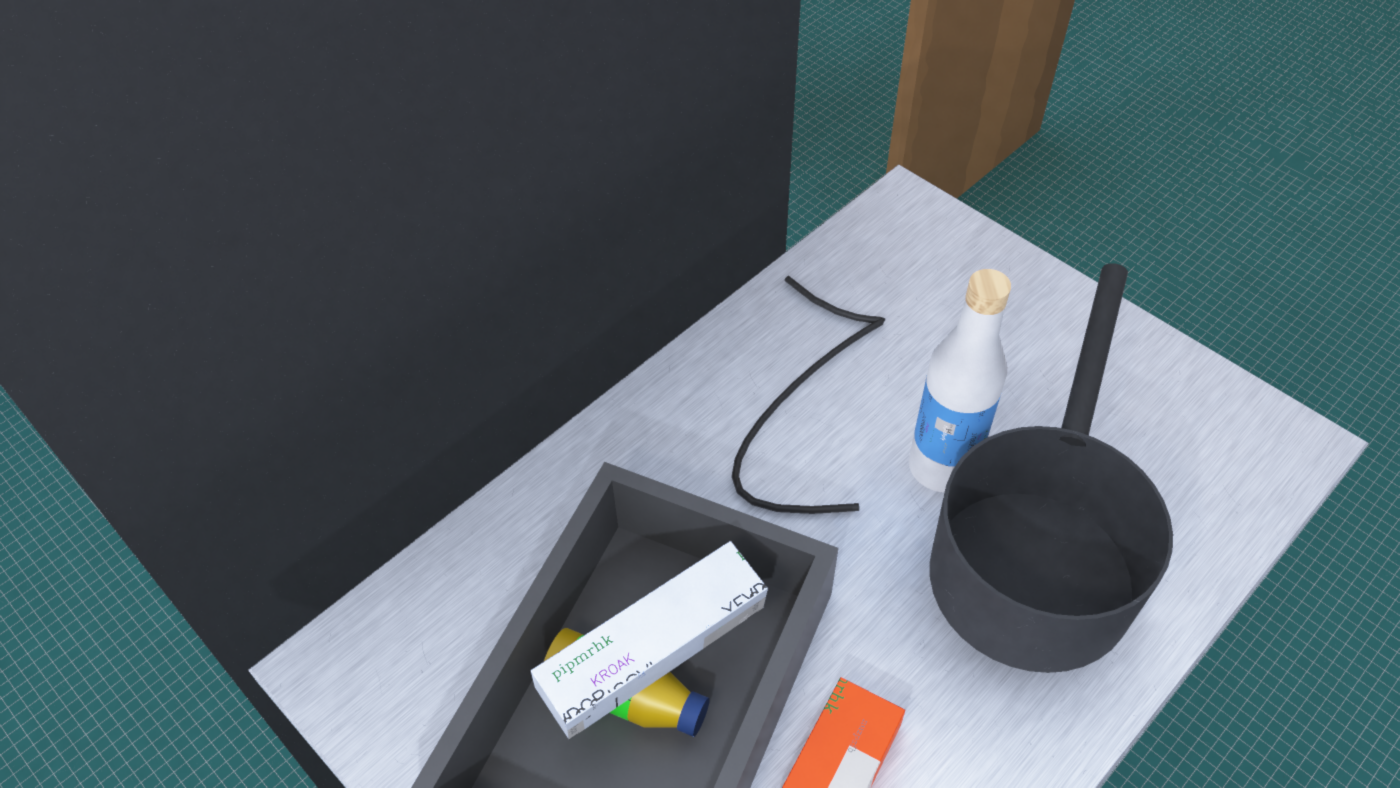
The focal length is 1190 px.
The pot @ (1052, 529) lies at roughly 39.1 inches from the camera.
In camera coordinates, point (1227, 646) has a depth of 68.6 inches.
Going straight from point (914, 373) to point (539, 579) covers 16.3 inches.
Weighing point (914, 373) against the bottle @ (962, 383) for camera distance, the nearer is the bottle @ (962, 383).
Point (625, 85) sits 44.1 inches from the camera.
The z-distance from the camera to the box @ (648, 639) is 33.0 inches.
